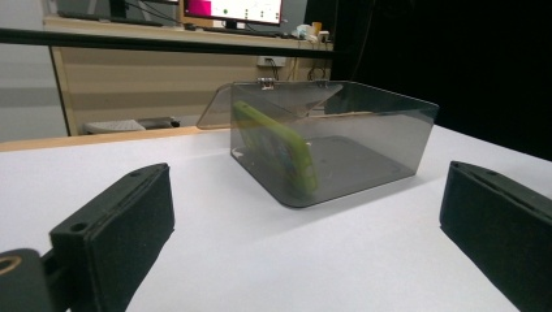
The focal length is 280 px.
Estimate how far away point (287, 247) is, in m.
0.238
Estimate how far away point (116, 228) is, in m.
0.063
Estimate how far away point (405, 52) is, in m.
1.515
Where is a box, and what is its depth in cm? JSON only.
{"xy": [328, 137], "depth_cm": 26.9}
